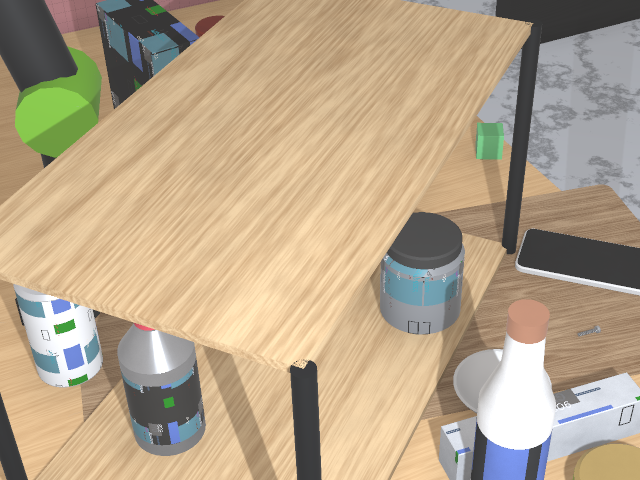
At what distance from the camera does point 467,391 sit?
989 millimetres

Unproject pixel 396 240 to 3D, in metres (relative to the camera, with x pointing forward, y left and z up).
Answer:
(1.011, -0.076, 0.000)

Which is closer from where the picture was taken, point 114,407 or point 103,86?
point 114,407

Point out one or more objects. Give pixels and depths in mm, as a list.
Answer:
- jar (423, 275): 997 mm
- bottle (516, 402): 773 mm

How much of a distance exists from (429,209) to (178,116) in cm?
44.6

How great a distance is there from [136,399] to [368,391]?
0.23 meters

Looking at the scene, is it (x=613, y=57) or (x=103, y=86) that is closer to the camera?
(x=103, y=86)

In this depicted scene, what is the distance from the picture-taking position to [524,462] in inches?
31.66

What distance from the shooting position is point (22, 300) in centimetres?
95.1

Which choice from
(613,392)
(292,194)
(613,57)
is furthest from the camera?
(613,57)

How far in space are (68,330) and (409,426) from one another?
1.100 ft

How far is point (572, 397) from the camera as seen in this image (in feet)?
3.04

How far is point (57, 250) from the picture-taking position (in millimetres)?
734

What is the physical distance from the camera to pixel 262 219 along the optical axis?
2.482ft

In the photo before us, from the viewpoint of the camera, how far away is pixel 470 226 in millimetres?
1207

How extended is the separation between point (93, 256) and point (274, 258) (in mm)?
129

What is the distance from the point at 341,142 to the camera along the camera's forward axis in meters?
0.84

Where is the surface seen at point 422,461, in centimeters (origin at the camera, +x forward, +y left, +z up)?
(93.3, -9.4, -20.2)
